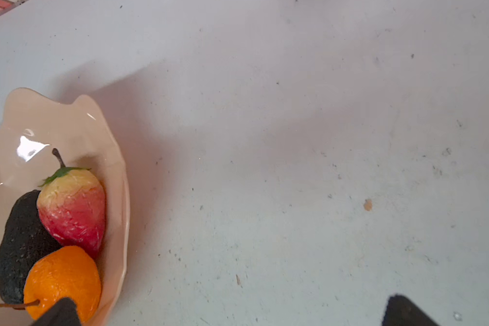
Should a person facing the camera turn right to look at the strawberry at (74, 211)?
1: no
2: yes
2
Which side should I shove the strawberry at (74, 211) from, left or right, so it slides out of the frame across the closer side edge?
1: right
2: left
1
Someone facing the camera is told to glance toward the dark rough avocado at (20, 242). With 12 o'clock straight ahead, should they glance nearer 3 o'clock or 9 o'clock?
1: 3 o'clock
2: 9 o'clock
1
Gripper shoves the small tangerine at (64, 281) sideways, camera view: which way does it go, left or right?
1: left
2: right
1
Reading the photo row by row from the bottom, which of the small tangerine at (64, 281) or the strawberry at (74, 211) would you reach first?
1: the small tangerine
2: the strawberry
1
